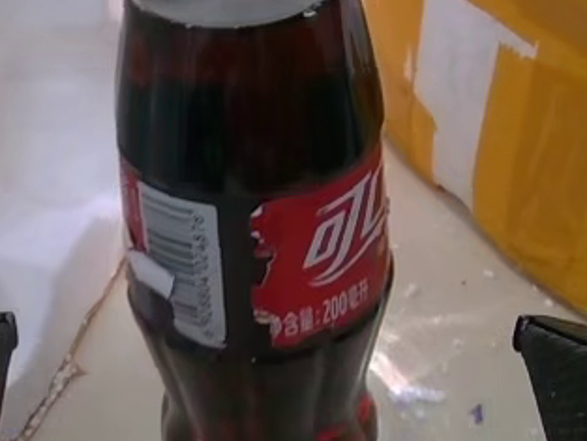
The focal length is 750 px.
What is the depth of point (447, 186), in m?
0.273
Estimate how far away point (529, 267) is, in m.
0.244
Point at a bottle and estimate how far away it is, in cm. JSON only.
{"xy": [246, 94], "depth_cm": 11.9}
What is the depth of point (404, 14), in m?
0.258
